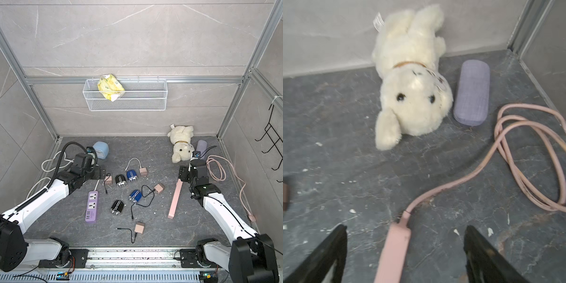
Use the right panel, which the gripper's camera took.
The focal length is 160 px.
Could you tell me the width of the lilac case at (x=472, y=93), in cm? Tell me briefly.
6.3 cm, roughly.
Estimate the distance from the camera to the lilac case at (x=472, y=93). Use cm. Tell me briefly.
Estimated at 30.8 cm.
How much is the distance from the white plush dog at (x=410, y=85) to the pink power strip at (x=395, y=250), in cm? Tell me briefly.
It comes to 21.4 cm.
